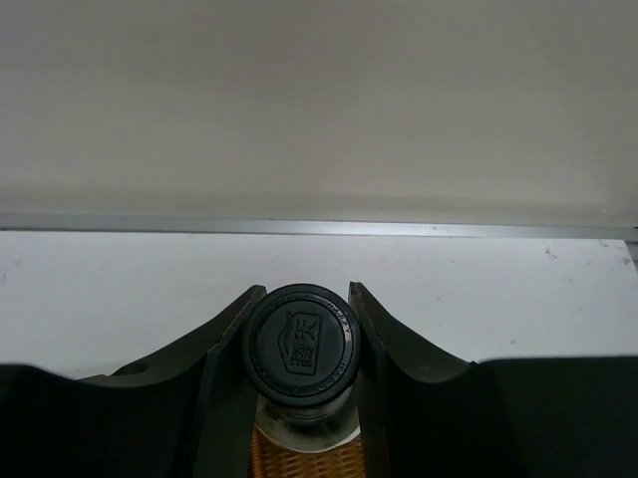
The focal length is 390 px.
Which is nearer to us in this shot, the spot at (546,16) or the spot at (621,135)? Looks like the spot at (546,16).
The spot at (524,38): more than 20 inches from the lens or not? No.
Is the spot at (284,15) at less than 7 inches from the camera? No.
